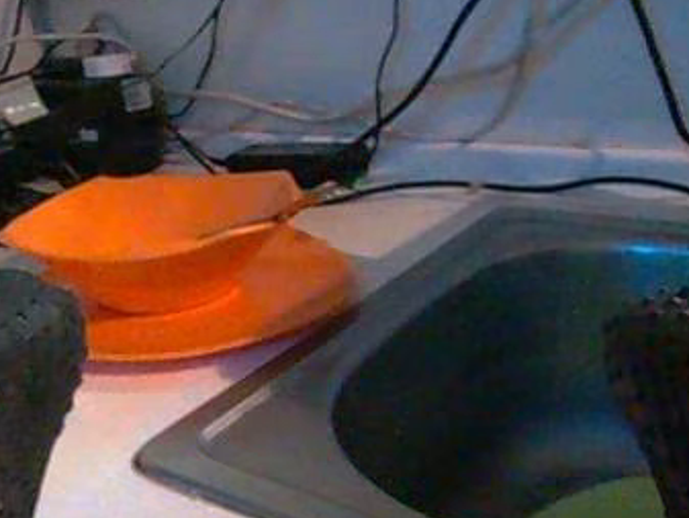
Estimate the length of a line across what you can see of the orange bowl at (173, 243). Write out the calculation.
Real size ≈ 14.9 cm
Edge pixels: (17, 249), (267, 240)
Size in the image = √((267 − 17)² + (249 − 240)²) = 250 px
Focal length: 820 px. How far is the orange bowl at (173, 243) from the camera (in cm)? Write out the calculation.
Depth = focal length × real size ÷ size in the image = 820 × 14.9 ÷ 250 = 48.9 cm
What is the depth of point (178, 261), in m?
0.464
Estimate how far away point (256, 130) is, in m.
0.856
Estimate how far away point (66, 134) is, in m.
0.856
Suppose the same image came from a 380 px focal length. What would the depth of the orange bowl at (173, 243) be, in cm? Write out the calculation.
Depth = focal length × real size ÷ size in the image = 380 × 14.9 ÷ 250 = 22.6 cm
